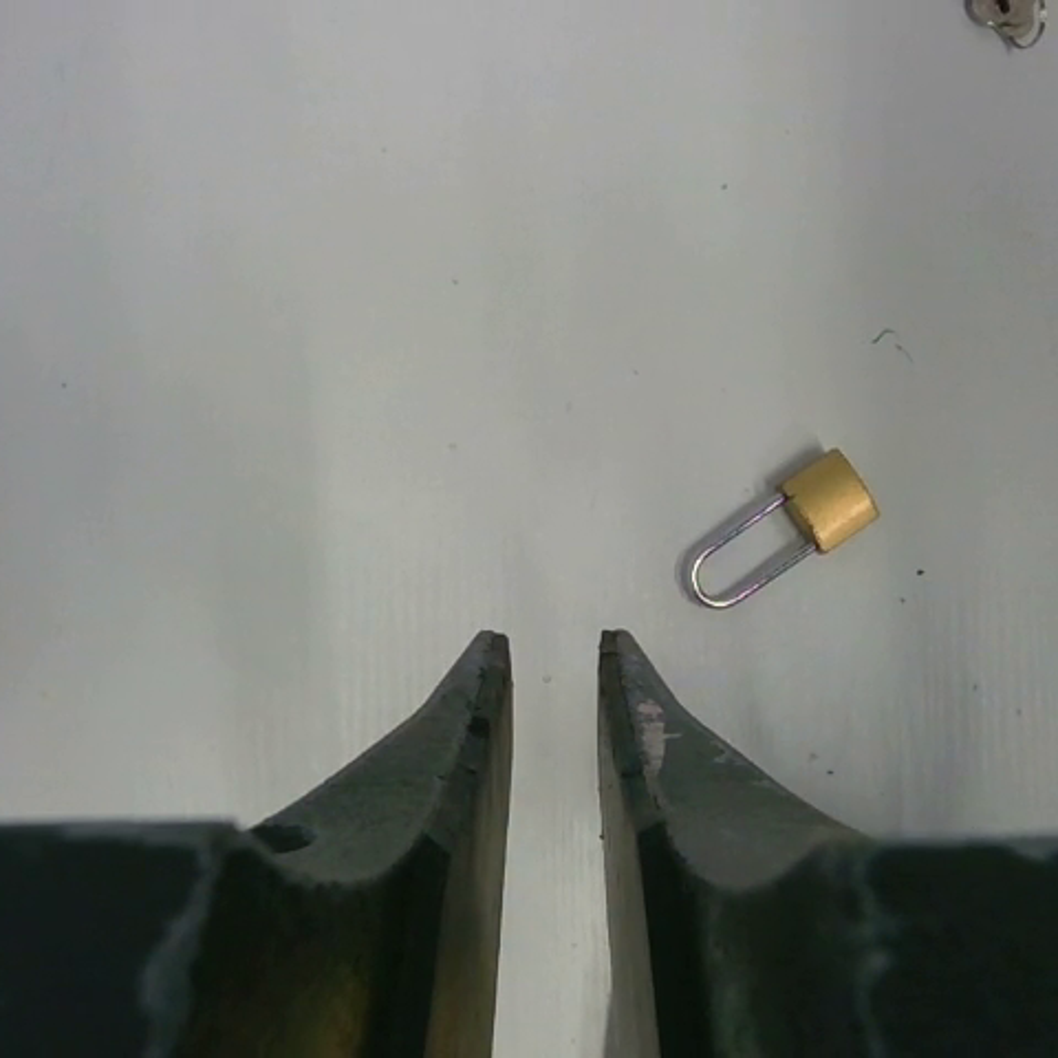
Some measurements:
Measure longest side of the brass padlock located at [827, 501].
2.9 in

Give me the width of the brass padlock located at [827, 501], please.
1.0 in

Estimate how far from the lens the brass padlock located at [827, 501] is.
13.3 in

